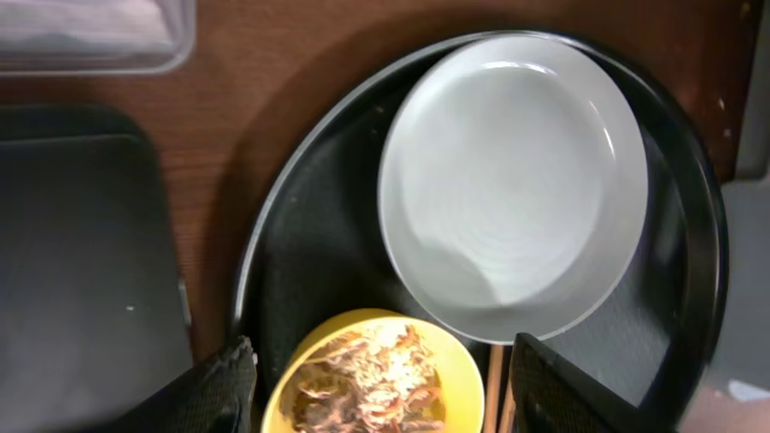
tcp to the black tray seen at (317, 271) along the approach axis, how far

Only counting the approach direction, the black tray seen at (317, 271) is forward of the fingertip plane by 0.125 m.

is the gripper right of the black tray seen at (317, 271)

Yes

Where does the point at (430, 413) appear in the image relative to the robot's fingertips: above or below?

In the image, the point at (430, 413) is below the robot's fingertips.

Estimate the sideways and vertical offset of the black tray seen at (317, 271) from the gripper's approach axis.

The sideways and vertical offset from the gripper's axis to the black tray seen at (317, 271) is 0.041 m left and 0.060 m down.

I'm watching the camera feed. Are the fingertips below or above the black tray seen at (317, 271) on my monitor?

The fingertips appear below the black tray seen at (317, 271) in the camera image.

